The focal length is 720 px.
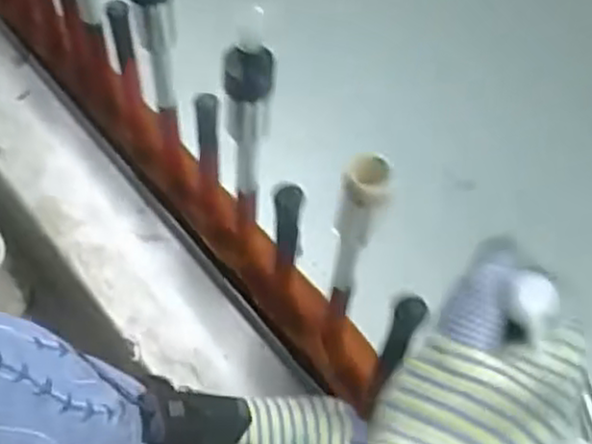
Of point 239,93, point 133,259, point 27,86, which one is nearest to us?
point 239,93

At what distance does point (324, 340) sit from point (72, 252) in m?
0.238

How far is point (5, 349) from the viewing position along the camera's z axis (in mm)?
340

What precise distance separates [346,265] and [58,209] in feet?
1.014

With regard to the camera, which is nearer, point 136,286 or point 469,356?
point 469,356

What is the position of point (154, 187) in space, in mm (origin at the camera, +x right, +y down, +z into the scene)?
(-128, -31, 646)

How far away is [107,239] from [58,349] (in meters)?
0.245

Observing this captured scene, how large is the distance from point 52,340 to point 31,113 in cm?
36.2

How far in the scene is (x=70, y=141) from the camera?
2.226 ft

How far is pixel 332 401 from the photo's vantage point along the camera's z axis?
0.514 meters

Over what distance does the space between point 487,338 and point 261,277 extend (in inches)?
11.39

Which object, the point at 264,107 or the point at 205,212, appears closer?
the point at 264,107

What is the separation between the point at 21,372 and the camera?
0.347m

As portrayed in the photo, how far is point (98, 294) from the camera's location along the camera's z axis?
598 millimetres

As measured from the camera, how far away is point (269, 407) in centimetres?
51.5

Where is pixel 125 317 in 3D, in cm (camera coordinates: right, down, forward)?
(-14.2, 7.9, 59.4)

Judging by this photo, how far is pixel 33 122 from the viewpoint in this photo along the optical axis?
26.95 inches

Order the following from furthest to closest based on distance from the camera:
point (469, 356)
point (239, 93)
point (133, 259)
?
point (133, 259) → point (239, 93) → point (469, 356)

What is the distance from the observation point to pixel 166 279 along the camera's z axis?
60.9 centimetres

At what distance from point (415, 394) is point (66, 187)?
17.72 inches

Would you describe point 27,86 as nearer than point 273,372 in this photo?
No

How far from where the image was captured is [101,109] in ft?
2.222

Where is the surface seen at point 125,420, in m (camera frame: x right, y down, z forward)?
(-0.095, 0.111, 0.400)
